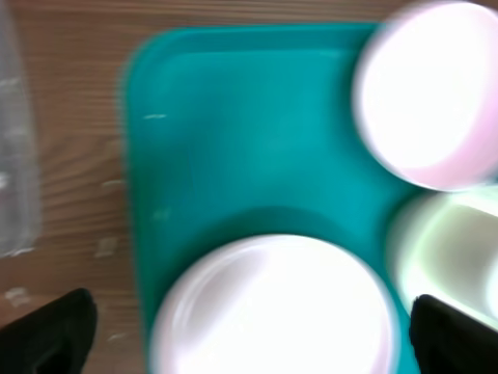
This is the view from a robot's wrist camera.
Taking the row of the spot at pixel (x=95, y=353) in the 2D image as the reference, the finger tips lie above it.
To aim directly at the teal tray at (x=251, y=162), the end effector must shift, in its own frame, down.
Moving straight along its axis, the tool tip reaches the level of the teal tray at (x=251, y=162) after 17.2 centimeters.
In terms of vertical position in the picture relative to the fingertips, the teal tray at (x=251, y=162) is further up.
